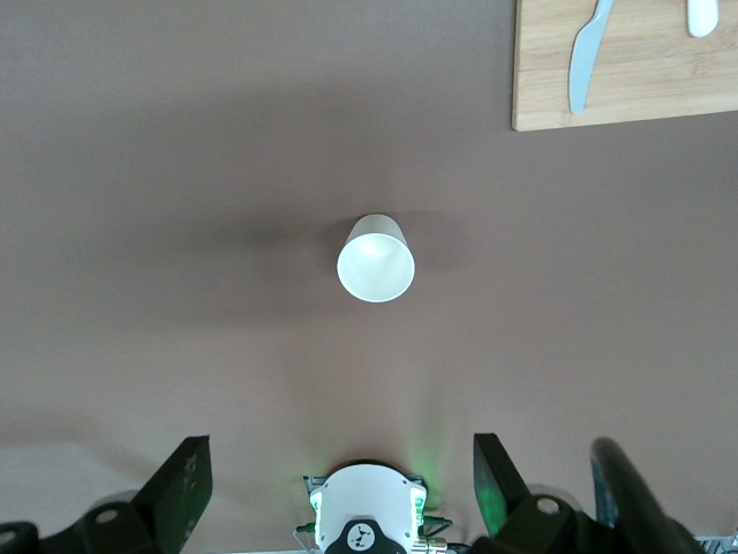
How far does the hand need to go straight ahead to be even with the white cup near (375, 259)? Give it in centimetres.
Around 33.0 cm

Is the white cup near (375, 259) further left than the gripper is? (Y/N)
N

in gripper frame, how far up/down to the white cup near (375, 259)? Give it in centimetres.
Up by 4.3 cm

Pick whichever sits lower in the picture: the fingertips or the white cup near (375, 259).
The fingertips

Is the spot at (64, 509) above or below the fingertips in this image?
Below

